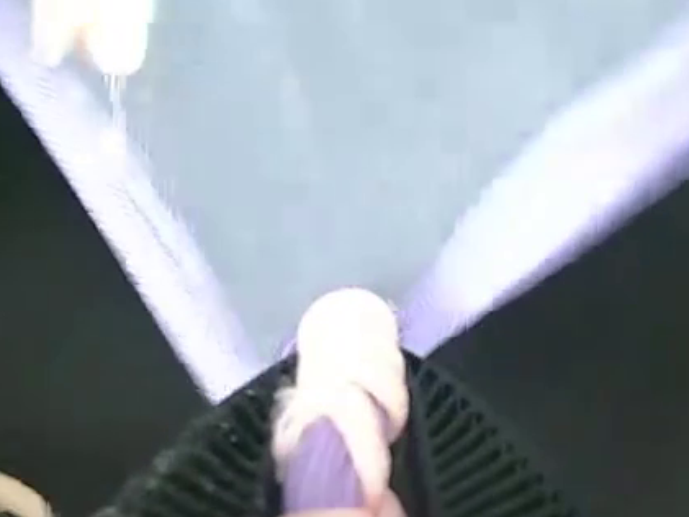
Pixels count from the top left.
(1) Calculate the distance from the pouch @ x=382, y=89 to pixel x=279, y=149. I need it in cm. A rough figure will do. Say it as you would aloud.
Solution: four centimetres
(2) Measure pixel x=7, y=13 to pixel x=622, y=10, straight line. I need it in cm. A rough figure will do. Say it as you would aloud.
Solution: twenty centimetres
(3) Give me the range from the camera to pixel x=172, y=213. I need it in cm. A rough figure will do. Say it as you would aloud.
Solution: twenty-five centimetres
(4) Who's farther from the camera here, pixel x=609, y=401 or the pouch @ x=382, y=89?
Solution: pixel x=609, y=401
